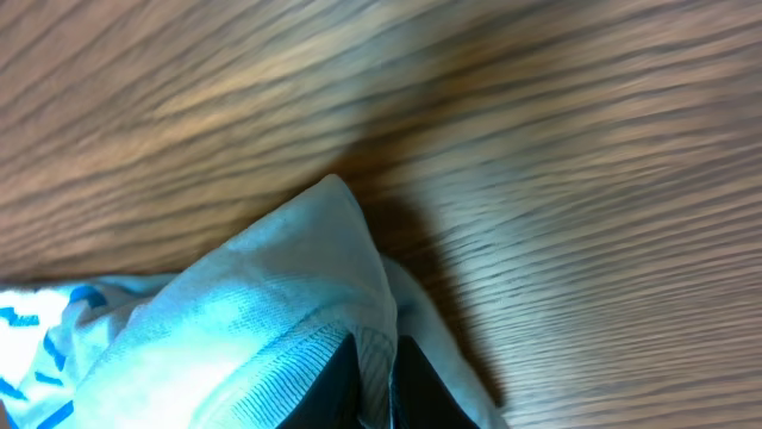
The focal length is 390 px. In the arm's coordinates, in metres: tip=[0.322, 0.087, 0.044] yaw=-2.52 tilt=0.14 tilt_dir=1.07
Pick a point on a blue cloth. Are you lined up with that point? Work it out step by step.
Blue cloth: pixel (194, 349)
Spot straight below the gripper: (396, 241)
Error right in the picture ≈ -0.056 m
Error up in the picture ≈ -0.015 m
Picture right, in the arm's axes = (cos(yaw), sin(yaw)) = (cos(-2.52), sin(-2.52)) = (-0.813, -0.582)
Picture up, in the arm's axes = (-sin(yaw), cos(yaw)) = (0.582, -0.813)
Move = error right * picture right + error up * picture up = -0.056 * (-0.813, -0.582) + (-0.015) * (0.582, -0.813) = (0.037, 0.045) m
Target = tip + move = (0.322, 0.087) + (0.037, 0.045) = (0.359, 0.132) m
Length of the move = sqrt(0.037^2 + 0.045^2) = 0.058 m
Lined up (within 0.02 m)? 0.058 >= 0.02, so no
